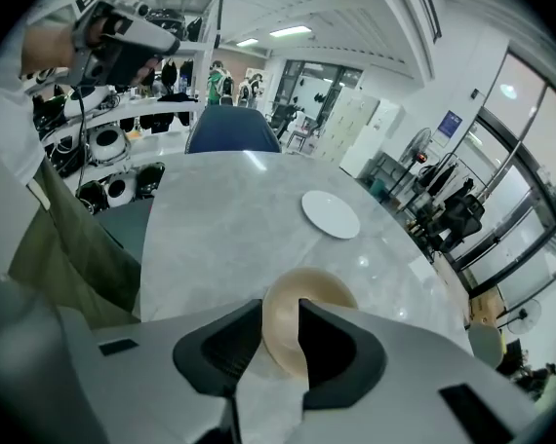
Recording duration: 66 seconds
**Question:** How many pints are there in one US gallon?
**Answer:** Eight pints

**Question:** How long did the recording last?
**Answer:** The recording lasted 66 seconds.

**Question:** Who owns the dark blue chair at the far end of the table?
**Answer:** The photo doesn't show who owns the chair, so I can't tell.

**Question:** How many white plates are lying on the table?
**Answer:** There is one white plate on the table.

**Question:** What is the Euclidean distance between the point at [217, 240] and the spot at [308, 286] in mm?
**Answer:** about 151mm

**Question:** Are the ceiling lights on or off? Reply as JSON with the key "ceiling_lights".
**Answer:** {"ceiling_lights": "on"}

